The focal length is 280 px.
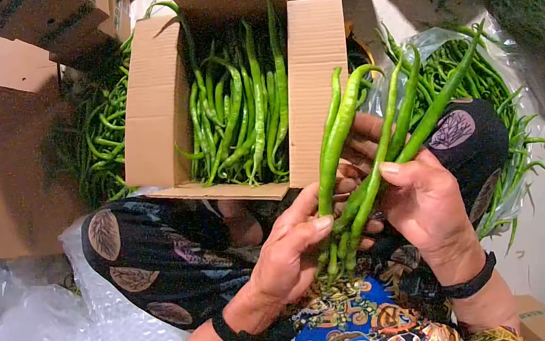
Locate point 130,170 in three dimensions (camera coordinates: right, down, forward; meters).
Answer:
(-0.227, 0.001, 0.406)

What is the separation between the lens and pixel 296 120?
1.268 feet

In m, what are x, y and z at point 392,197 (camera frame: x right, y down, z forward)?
(0.116, 0.027, 0.255)

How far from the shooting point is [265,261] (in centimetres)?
25.9

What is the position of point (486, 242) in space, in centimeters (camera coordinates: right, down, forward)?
(62.5, 21.6, 62.4)

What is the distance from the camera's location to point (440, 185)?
0.197m

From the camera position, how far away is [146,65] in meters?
0.404

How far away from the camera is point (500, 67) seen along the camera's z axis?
0.574 meters

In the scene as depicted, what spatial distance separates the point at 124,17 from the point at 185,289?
31.72 inches

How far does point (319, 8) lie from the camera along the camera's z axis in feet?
1.205

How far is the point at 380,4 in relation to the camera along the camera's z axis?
0.637m

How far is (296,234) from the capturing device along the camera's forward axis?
0.816 ft

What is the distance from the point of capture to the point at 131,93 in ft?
1.323
